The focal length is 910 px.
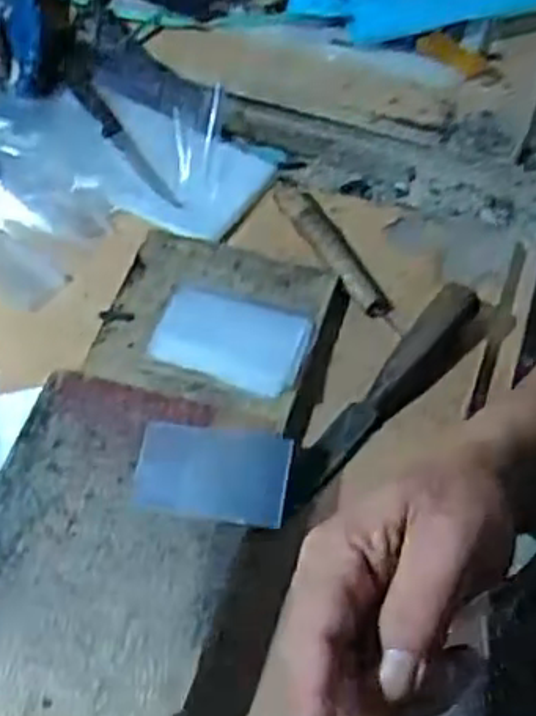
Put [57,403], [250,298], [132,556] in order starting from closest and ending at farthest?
1. [132,556]
2. [57,403]
3. [250,298]

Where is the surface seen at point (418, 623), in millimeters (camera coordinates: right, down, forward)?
(52, 91, 305)

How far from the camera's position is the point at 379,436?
26.26 inches

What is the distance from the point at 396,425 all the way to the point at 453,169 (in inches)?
10.38

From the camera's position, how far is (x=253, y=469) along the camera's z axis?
1.974ft

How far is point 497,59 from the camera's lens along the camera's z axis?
84.6 cm

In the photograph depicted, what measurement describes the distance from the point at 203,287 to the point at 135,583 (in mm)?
255

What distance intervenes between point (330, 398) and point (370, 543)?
1.233 ft

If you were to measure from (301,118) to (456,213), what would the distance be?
172mm

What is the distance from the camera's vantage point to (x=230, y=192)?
0.815 m

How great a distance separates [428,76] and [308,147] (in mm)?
117

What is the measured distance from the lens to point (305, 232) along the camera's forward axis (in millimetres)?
740

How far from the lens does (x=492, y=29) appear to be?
2.789 ft

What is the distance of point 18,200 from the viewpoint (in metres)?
0.774

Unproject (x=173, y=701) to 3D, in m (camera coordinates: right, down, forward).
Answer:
(-0.056, 0.203, 0.520)

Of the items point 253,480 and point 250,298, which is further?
point 250,298

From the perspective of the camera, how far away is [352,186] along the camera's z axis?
0.845 m

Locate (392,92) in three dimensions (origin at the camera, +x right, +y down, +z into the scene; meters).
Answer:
(0.106, -0.227, 0.821)

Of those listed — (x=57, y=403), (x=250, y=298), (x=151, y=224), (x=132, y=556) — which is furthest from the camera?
(x=151, y=224)

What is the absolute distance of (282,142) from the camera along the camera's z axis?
34.55 inches

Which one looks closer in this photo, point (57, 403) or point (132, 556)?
point (132, 556)

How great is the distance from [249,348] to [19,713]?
0.308 meters
